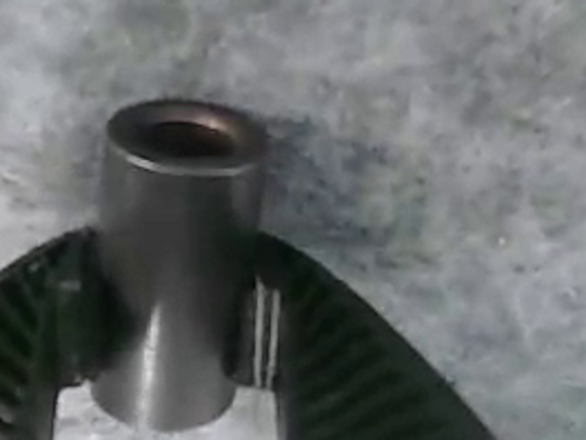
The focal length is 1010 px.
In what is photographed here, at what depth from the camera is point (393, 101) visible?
11.6 cm

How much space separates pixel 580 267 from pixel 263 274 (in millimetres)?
41

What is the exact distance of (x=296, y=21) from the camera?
0.109 meters

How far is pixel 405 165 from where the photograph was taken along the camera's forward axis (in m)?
0.121

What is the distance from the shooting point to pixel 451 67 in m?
0.113

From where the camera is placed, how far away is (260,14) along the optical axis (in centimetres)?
10.8

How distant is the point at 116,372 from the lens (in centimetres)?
11.8

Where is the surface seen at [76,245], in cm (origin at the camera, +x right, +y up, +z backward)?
(-2.6, -0.3, -11.9)

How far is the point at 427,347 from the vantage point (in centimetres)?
13.8

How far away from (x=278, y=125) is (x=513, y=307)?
4.1 centimetres

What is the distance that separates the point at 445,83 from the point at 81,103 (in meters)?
0.042

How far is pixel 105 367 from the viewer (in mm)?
119

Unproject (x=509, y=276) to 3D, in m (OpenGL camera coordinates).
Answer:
(0.027, -0.007, -0.131)
